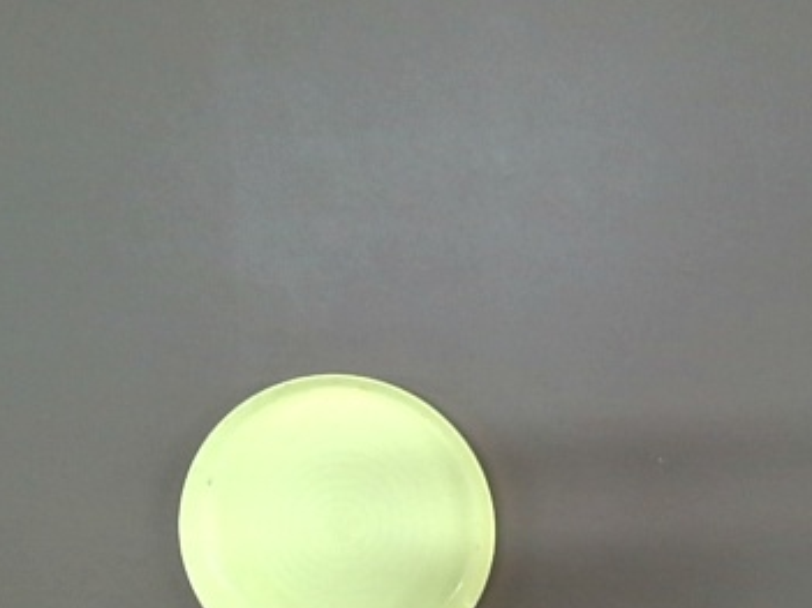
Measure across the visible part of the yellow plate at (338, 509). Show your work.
Real size ≈ 18.6 cm
Edges: (179, 528), (493, 528)
Apparent size = 493 − 179 = 314 px
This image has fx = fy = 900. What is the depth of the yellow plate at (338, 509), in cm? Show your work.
Distance = focal length × real size / apparent size = 900 × 18.6 / 314 = 53.3 cm
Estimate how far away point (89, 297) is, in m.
0.523
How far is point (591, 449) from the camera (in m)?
0.536
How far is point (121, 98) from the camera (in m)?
0.508
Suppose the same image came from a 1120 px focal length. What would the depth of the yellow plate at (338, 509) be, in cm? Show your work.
Distance = focal length × real size / apparent size = 1120 × 18.6 / 314 = 66.3 cm
